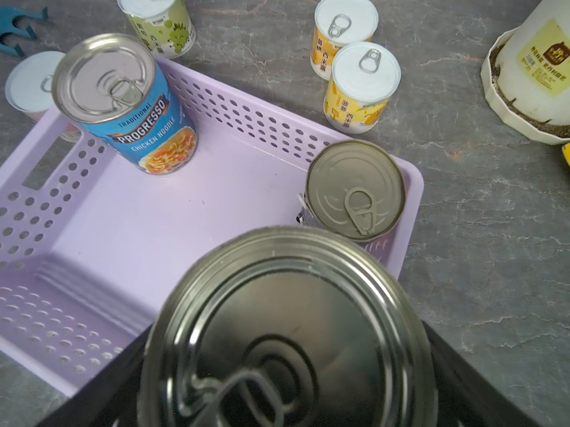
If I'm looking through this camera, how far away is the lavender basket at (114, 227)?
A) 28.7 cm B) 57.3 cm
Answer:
A) 28.7 cm
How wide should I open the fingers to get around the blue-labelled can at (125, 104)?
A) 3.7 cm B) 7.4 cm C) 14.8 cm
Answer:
B) 7.4 cm
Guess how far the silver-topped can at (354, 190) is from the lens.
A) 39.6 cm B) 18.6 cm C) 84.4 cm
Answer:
B) 18.6 cm
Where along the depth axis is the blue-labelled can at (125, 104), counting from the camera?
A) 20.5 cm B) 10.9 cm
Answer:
A) 20.5 cm
